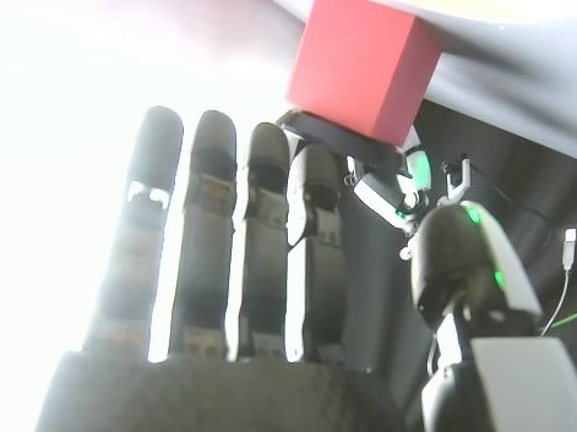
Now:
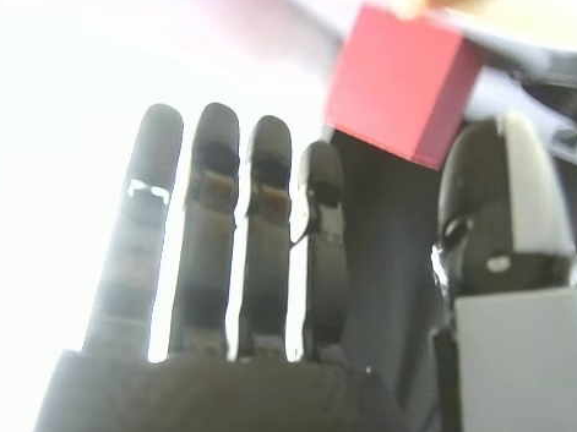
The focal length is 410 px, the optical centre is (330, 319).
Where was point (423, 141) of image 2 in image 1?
[381, 118]
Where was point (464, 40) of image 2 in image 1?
[419, 21]
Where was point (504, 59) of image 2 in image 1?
[462, 41]
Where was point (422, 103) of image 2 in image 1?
[379, 82]
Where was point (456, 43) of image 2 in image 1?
[411, 23]
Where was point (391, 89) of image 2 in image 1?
[349, 69]
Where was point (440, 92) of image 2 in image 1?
[396, 71]
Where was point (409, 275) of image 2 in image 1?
[386, 259]
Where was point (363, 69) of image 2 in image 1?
[322, 49]
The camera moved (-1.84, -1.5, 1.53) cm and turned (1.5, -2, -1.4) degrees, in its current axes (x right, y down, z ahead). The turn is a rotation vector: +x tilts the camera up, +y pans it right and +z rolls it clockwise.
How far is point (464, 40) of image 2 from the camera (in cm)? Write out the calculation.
Same point in image 1: (419, 21)
Lens distortion: too large to triangulate
Depth by eye ≈ 33.8 cm
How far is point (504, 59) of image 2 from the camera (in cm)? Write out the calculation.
Same point in image 1: (462, 41)
Lens distortion: too large to triangulate
Depth by eye ≈ 34.9 cm
